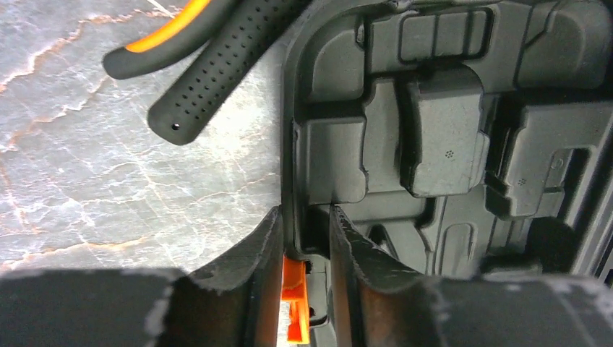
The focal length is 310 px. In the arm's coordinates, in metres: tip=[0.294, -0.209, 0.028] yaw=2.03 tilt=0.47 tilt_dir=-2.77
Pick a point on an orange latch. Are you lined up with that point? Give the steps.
Orange latch: pixel (293, 290)
Where the gripper would land: (307, 213)
Error right in the picture ≈ -0.007 m
Error up in the picture ≈ -0.024 m
Picture right, in the arm's axes = (cos(yaw), sin(yaw)) = (cos(2.03), sin(2.03)) = (-0.443, 0.896)
Picture up, in the arm's axes = (-sin(yaw), cos(yaw)) = (-0.896, -0.443)
Move = error right × picture right + error up × picture up = -0.007 × (-0.443, 0.896) + (-0.024) × (-0.896, -0.443) = (0.025, 0.004) m
Goal = tip + move = (0.294, -0.209) + (0.025, 0.004) = (0.319, -0.205) m
Distance to move = √(0.025² + 0.004²) = 0.025 m
Lined up (within 0.02 m)? 0.025 ≥ 0.02, so no
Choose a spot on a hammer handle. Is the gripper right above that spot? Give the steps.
Hammer handle: pixel (217, 72)
Where the gripper would land: (307, 213)
Error right in the picture ≈ -0.036 m
Error up in the picture ≈ 0.065 m
Picture right, in the arm's axes = (cos(yaw), sin(yaw)) = (cos(2.03), sin(2.03)) = (-0.443, 0.896)
Picture up, in the arm's axes = (-sin(yaw), cos(yaw)) = (-0.896, -0.443)
Move = error right × picture right + error up × picture up = -0.036 × (-0.443, 0.896) + 0.065 × (-0.896, -0.443) = (-0.042, -0.061) m
Goal = tip + move = (0.294, -0.209) + (-0.042, -0.061) = (0.252, -0.270) m
Distance to move = √((-0.042)² + (-0.061)²) = 0.074 m
Lined up (within 0.02 m)? 0.074 ≥ 0.02, so no
